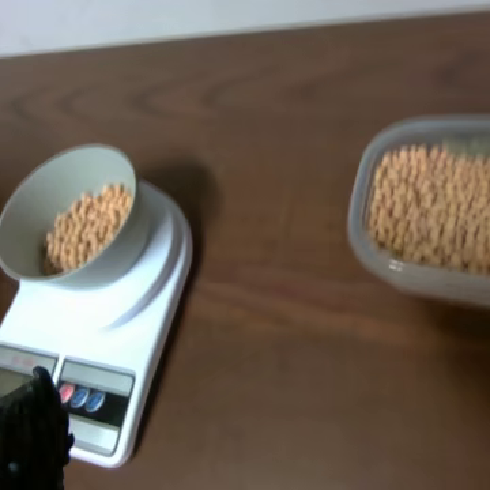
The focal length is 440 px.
- How far does the hand have to reach forward to get level with the scale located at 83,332?
Options: 10cm | 21cm | 5cm | 46cm
- 21cm
- Tell me if the bowl located at 91,165 is further right than the fingers.
Options: No | Yes
- No
- How far forward must the end effector still travel before its fingertips draw level with the bowl located at 91,165?
Options: 18cm | 7cm | 11cm | 29cm
- 29cm
- Determine if the scale is positioned left of the end effector.
Options: Yes | No
- Yes
